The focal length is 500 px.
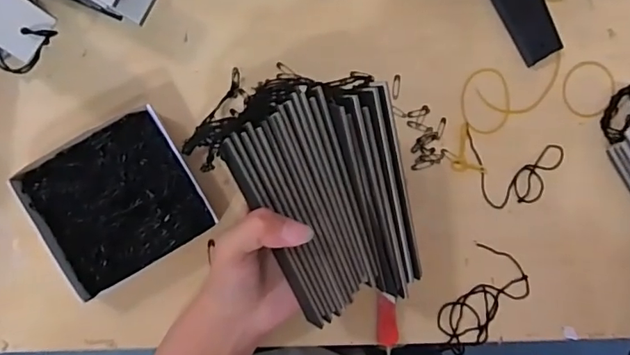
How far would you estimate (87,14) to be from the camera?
0.361 m

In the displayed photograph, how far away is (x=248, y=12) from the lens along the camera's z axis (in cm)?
37.9

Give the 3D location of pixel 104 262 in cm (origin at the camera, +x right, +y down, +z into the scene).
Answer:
(-14.5, 5.9, 34.1)

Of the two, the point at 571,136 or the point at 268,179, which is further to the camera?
the point at 571,136

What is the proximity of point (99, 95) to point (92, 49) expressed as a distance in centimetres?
3.4

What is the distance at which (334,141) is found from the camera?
310 millimetres

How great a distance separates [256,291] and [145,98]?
16.3 cm

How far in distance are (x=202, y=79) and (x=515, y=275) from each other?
11.37 inches

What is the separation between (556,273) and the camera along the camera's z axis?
0.409m

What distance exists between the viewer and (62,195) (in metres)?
0.341

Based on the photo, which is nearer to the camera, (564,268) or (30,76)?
(30,76)

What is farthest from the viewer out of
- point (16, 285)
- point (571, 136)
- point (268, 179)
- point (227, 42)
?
point (571, 136)

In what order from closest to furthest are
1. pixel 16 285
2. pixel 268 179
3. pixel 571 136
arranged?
pixel 268 179 < pixel 16 285 < pixel 571 136

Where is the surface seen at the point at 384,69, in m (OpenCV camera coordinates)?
(0.054, -0.084, 0.393)

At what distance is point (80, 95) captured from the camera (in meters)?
0.356

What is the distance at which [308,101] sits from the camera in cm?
30.7

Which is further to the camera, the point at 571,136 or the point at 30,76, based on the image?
the point at 571,136

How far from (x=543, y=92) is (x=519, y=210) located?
0.325ft

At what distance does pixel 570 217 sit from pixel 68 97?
0.399m

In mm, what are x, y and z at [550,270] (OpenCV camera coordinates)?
(191, 75, 407)

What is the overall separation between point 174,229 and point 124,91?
0.107 metres

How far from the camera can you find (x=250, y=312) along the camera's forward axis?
0.324 metres

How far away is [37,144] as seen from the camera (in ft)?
1.144
